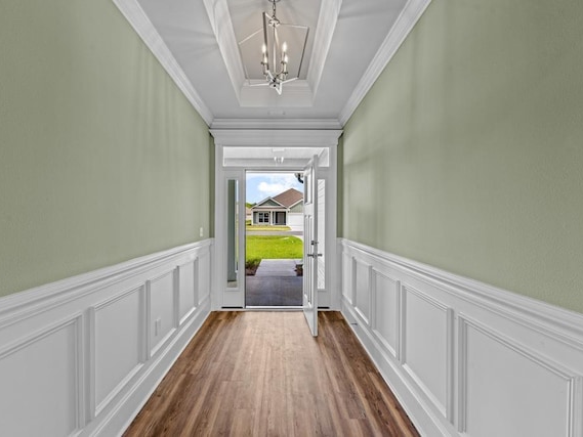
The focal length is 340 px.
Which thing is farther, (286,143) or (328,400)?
(286,143)

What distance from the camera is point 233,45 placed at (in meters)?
2.97

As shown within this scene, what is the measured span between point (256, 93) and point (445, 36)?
8.18 feet

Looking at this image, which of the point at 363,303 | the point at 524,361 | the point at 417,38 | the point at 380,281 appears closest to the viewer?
the point at 524,361

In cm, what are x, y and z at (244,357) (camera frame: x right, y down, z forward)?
(-43, 128, 307)

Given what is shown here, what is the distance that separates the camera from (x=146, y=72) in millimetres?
2338

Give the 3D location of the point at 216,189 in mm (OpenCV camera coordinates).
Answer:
(-1009, -387, 4497)

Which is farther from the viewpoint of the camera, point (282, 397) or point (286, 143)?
point (286, 143)

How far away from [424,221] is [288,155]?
4499 millimetres

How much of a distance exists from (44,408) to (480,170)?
82.2 inches

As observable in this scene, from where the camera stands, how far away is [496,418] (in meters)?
1.37

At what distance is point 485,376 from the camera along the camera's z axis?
1448mm

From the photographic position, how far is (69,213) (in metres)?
1.49

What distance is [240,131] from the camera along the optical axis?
4434mm

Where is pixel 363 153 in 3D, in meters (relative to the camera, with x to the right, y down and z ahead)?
(0.73, -0.67, 3.46)

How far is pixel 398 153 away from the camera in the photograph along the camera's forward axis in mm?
2476

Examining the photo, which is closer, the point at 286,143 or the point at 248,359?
the point at 248,359

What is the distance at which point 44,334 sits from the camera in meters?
1.34

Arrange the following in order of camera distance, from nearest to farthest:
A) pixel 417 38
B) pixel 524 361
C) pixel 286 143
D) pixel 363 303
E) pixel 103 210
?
pixel 524 361
pixel 103 210
pixel 417 38
pixel 363 303
pixel 286 143

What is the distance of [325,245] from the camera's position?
4520mm

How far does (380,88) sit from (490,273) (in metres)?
1.97

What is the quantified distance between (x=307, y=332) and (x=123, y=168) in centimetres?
266

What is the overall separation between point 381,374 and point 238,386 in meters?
1.15
